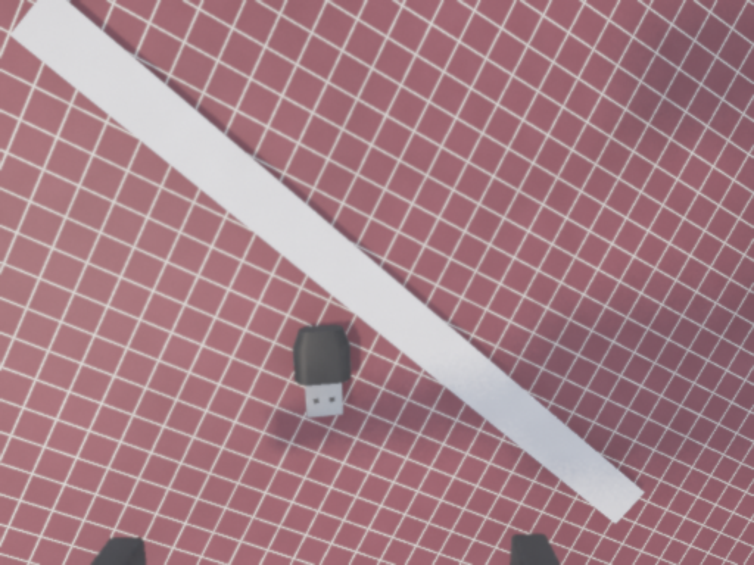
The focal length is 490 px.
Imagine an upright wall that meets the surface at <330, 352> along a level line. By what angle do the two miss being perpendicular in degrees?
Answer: 4
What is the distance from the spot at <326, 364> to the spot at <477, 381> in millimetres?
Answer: 55
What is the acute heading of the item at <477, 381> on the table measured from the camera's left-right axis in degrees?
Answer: 41
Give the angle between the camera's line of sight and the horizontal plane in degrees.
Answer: 76
